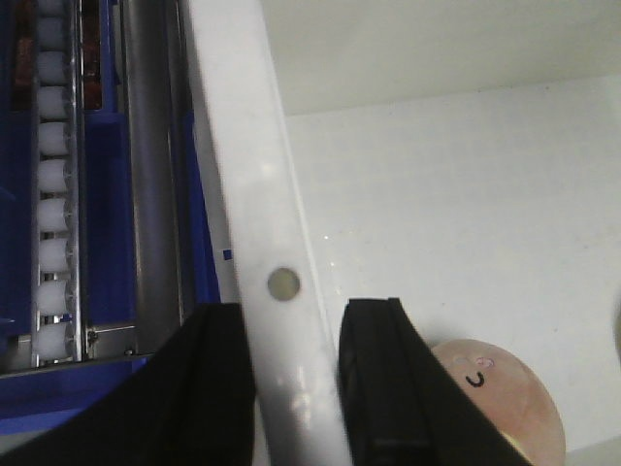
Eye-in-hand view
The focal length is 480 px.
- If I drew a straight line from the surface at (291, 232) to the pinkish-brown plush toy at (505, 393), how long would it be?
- 19.5 cm
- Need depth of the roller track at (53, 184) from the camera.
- 42.3 cm
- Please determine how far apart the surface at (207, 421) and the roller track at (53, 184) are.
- 40.5 cm
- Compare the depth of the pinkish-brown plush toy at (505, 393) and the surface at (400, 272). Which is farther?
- the surface at (400, 272)
